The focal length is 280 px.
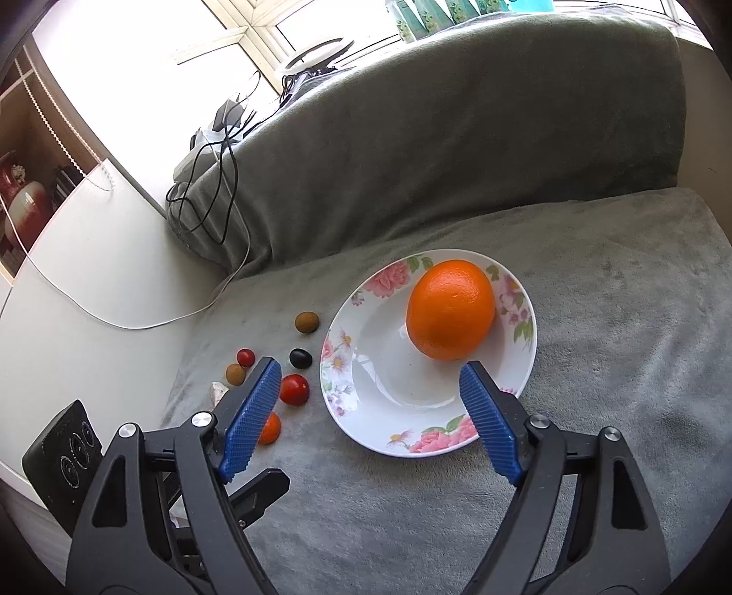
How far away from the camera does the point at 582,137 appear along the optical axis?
0.19m

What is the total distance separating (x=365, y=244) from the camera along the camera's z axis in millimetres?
390

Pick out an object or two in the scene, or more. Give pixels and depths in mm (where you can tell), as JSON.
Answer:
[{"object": "white floral plate", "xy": [366, 412], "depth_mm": 206}, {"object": "mandarin", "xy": [271, 428]}, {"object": "large orange", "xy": [451, 316], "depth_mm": 176}]

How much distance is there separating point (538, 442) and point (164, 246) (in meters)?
0.62

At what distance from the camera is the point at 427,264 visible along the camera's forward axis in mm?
260

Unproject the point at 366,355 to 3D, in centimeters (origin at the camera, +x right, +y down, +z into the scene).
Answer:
(-0.1, 6.0, 24.9)

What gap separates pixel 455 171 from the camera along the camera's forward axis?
0.915ft

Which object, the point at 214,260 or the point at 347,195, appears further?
the point at 214,260

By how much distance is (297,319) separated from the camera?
317 millimetres

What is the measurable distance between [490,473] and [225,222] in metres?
0.49

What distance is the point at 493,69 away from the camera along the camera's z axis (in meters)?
0.18

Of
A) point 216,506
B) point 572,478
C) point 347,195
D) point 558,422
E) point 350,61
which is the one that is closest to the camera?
point 216,506

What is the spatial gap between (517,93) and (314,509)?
1.351 ft

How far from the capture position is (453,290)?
0.18m

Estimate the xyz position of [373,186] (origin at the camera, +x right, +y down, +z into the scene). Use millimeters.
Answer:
(6, -123, 322)

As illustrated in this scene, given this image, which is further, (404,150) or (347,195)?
(347,195)

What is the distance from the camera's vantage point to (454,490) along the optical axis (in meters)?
0.15
